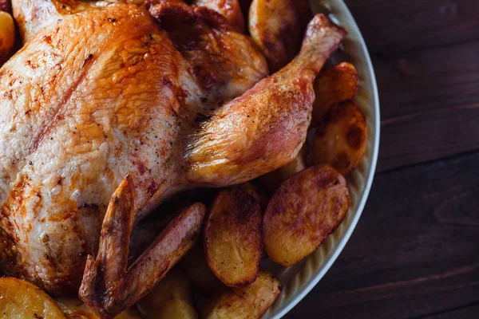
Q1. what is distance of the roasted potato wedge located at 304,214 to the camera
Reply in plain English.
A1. It's roughly 45.0 centimetres from the lens.

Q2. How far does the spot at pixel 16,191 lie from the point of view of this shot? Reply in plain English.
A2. 40.5 centimetres.

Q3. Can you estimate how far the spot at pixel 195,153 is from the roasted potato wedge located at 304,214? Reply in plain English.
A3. Roughly 7.6 centimetres.

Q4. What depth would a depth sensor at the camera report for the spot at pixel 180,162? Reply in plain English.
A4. Around 42.9 centimetres.

